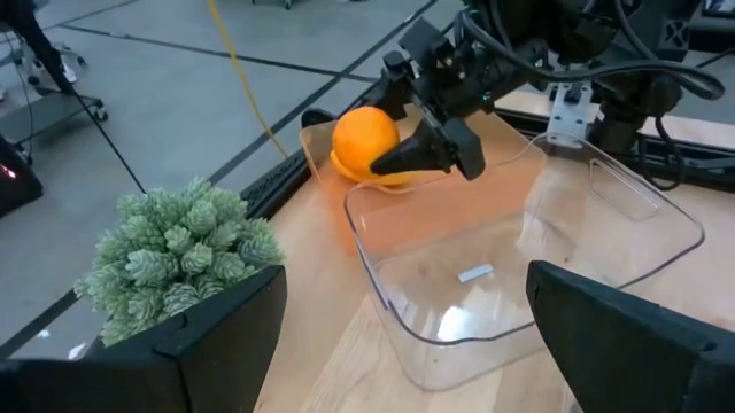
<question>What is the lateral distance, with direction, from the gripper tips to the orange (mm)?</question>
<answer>16mm to the left, roughly.</answer>
